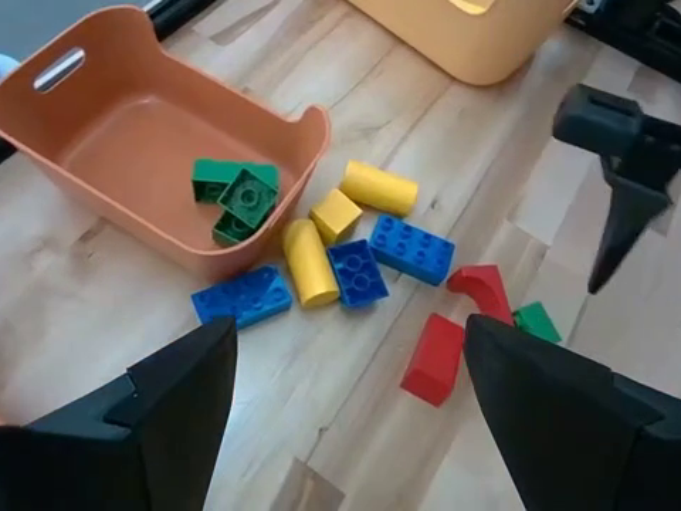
What is the depth value of the spot at x=74, y=331 (inches)? 12.0 in, roughly.
What's the range from the camera to the spot at x=295, y=263 (inches)? 13.1 in or so.
quick q: the spot at x=325, y=276 under 7 in from the cam? (yes/no) No
i need the depth for the spot at x=224, y=243
Answer in inches. Roughly 13.4 in from the viewpoint.
what depth is the spot at x=176, y=222 at
Answer in inches. Approximately 13.8 in.
Depth to the spot at x=263, y=315, please. Answer in inches. Looks like 12.6 in.
Distance of the spot at x=74, y=358 from the lens (inches)? Close to 11.6 in.
